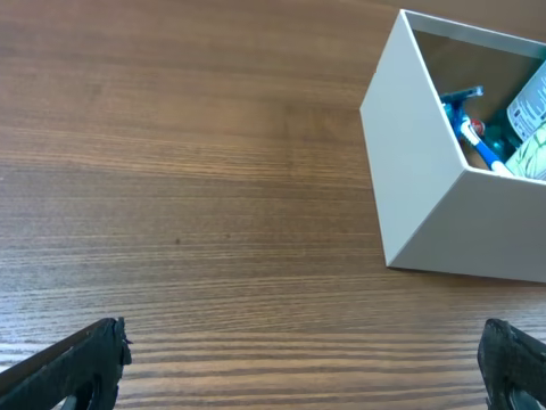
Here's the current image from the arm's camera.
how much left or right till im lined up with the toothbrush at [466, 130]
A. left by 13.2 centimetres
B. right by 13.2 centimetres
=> B
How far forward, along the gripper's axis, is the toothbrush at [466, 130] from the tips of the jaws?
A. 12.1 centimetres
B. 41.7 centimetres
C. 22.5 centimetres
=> C
